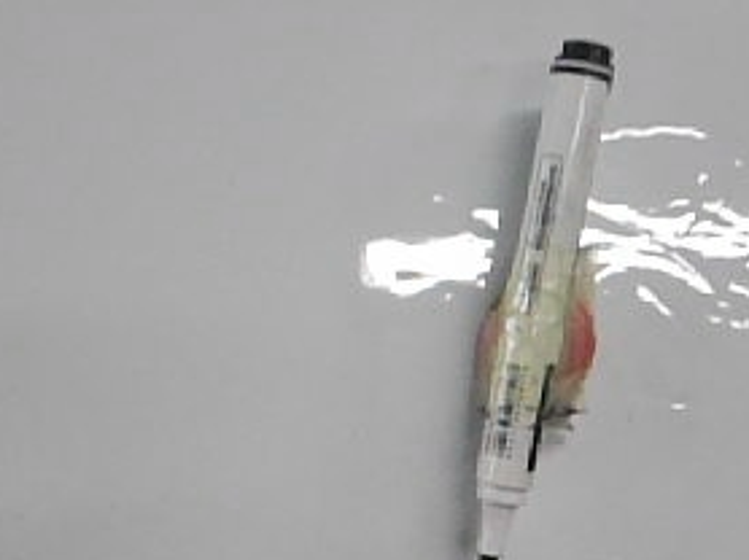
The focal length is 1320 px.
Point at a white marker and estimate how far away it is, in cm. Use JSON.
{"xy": [542, 270], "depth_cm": 33.1}
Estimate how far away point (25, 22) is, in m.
0.33
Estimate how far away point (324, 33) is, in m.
0.34
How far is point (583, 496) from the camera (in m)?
0.36
